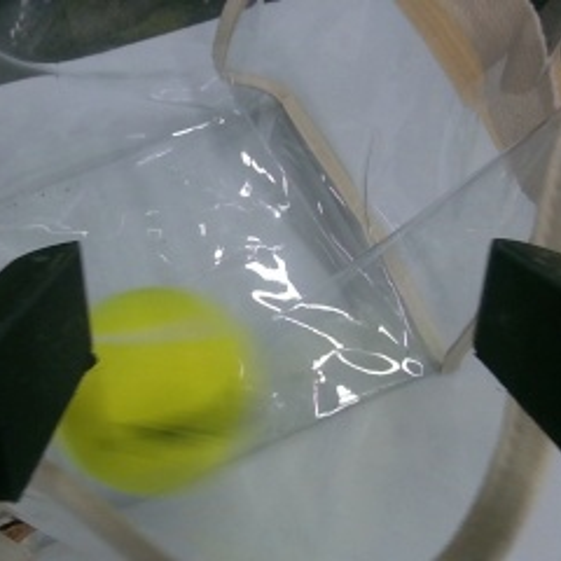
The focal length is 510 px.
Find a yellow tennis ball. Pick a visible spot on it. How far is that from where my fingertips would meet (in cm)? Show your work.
Where the fingertips would meet: at (286, 319), depth ≈ 11.2 cm
Yellow tennis ball: at (153, 421), depth ≈ 26.9 cm
Ahead = object depth - fingertip depth = 26.9 - 11.2 = 15.7 cm
Right of the fingertips ≈ -5.8 cm
Down from the fingertips ≈ 6.6 cm
Distance = √(ahead² + right² + down²) = √(15.7² + (-5.8)² + 6.6²) = 18.0 cm
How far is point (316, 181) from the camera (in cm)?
32.3
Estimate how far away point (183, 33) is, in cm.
36.3
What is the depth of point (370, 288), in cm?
29.8
